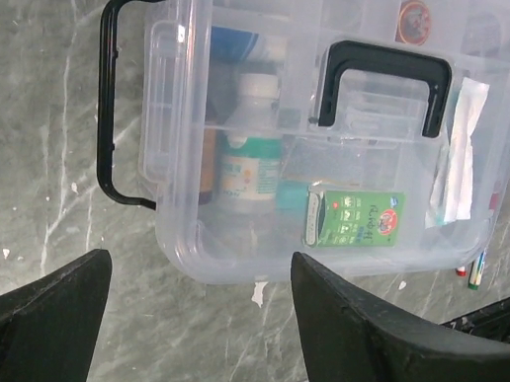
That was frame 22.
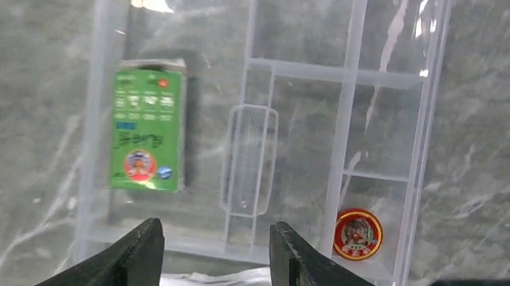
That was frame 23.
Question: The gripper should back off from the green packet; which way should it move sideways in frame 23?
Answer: Right

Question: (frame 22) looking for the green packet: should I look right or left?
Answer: Right

